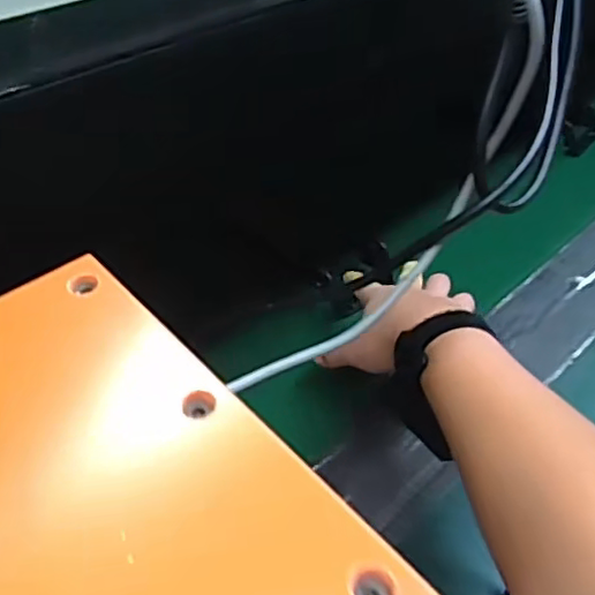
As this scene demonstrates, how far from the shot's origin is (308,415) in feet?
1.992

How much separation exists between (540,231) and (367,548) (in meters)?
0.711

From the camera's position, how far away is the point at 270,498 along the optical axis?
0.454 feet

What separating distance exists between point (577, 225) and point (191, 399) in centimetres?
74.5

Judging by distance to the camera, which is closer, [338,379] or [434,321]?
[434,321]

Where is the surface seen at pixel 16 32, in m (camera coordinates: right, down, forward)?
(-0.483, -0.452, 1.091)

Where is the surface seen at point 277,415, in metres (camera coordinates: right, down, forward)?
(-0.018, 0.096, 0.603)

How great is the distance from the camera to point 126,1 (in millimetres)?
1160

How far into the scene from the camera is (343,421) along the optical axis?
23.67 inches

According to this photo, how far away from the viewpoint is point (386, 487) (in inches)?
21.86

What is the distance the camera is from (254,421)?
14.9 cm

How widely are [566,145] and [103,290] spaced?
2.921ft

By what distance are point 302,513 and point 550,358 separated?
556mm

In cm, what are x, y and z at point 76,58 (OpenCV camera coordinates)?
(-39.7, -42.8, 115.2)

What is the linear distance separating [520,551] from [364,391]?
26.6 cm

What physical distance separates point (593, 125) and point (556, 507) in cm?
75.8

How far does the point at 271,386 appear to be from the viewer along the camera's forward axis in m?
0.630

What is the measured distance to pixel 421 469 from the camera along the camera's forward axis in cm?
55.4

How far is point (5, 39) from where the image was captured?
1083mm
